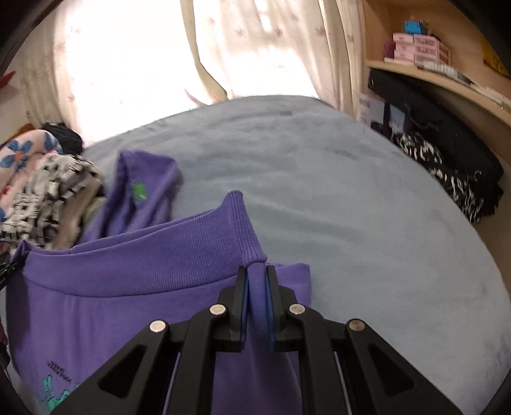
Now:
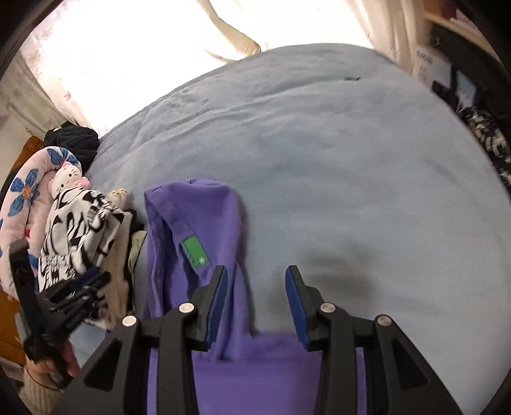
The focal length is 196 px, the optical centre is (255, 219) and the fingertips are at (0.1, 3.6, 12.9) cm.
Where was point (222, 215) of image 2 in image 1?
[164, 173]
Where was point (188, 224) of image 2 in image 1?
[141, 175]
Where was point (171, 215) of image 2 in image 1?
[132, 166]
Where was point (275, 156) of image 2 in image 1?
[211, 151]
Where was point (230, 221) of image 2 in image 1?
[168, 177]
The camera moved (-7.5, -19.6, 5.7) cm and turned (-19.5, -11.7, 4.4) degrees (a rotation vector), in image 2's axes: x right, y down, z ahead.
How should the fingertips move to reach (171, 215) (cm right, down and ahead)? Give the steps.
In image 1: (132, 166)
Lens distortion: too large to triangulate
Depth by eye ~ 26.8 cm
Right of the camera ~ -12.4 cm
Down from the camera ~ -0.6 cm
Offset = (right, down, depth) - fingertips = (-12.4, -0.6, 26.8) - (0.1, 3.6, 12.9) = (-12.5, -4.2, 13.9) cm
Between the fingers? no
